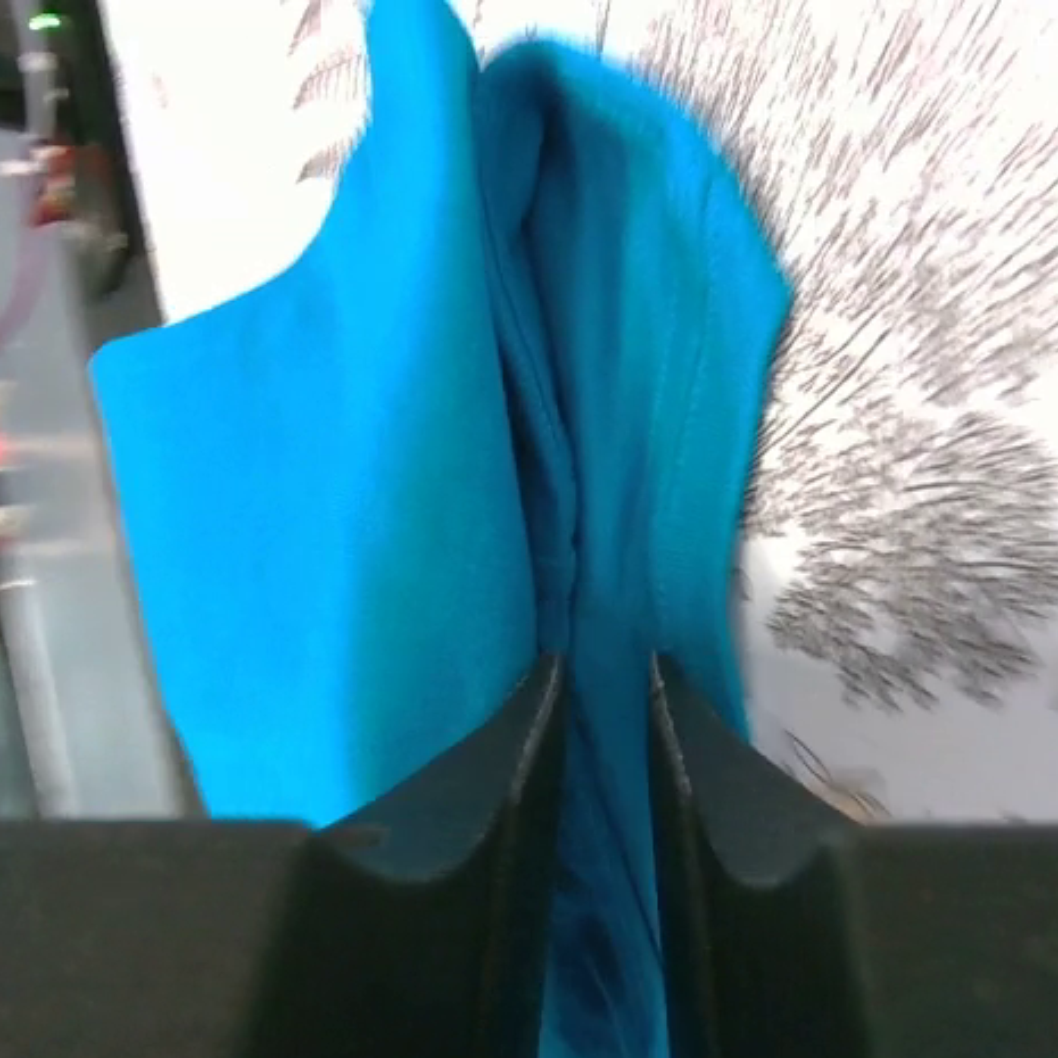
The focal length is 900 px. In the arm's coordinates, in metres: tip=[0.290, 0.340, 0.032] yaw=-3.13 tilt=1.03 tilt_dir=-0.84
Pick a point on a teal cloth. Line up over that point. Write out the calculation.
Teal cloth: at (453, 453)
Spot straight below the gripper: (617, 667)
Offset right in the picture ≈ -0.013 m
Offset up in the picture ≈ 0.036 m
Picture right, in the arm's axes = (cos(yaw), sin(yaw)) = (cos(-3.13), sin(-3.13)) = (-1.000, -0.012)
Picture up, in the arm's axes = (-sin(yaw), cos(yaw)) = (0.012, -1.000)
Move = offset right · picture right + offset up · picture up = -0.013 · (-1.000, -0.012) + 0.036 · (0.012, -1.000) = (0.013, -0.036) m
New position = tip + move = (0.290, 0.340) + (0.013, -0.036) = (0.303, 0.304) m
Length of the move = √(0.013² + (-0.036)²) = 0.038 m
Already lined up (within 0.02 m)? 0.038 ≥ 0.02, so no
